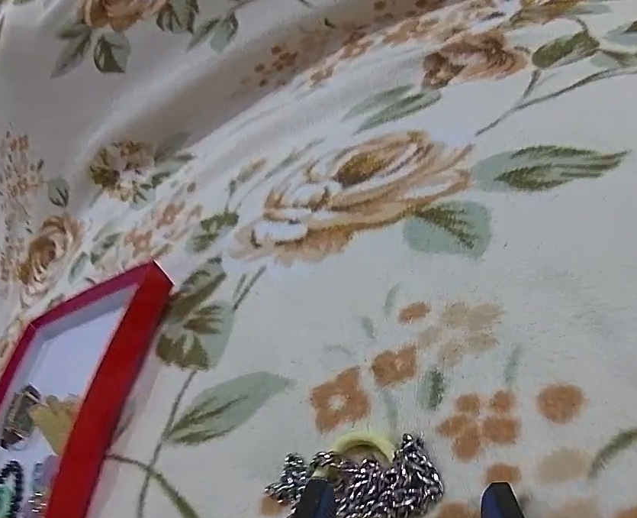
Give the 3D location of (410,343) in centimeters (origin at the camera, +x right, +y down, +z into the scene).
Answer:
(3.4, 3.1, 17.1)

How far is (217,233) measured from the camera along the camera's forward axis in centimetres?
35.1

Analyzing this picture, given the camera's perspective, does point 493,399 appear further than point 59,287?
No

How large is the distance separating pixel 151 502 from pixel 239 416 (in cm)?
6.3

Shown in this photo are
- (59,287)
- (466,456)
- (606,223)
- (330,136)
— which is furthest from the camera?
(59,287)

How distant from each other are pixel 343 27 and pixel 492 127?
26.5cm

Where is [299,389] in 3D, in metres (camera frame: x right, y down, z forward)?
(-0.008, 0.053, 0.188)

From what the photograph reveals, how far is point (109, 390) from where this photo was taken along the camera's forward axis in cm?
26.5

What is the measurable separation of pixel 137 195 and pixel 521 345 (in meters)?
0.52

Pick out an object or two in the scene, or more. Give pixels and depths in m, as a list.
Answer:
- tray (105, 398): 0.261 m

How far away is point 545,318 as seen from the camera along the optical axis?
144 mm

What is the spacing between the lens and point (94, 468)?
23.4cm

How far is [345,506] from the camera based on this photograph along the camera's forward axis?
0.445ft

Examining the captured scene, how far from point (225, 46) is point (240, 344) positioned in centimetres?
38.0

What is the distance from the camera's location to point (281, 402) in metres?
0.19

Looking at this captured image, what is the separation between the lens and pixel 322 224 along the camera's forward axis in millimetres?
268

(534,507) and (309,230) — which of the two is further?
(309,230)

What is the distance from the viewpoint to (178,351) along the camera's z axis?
27.6cm
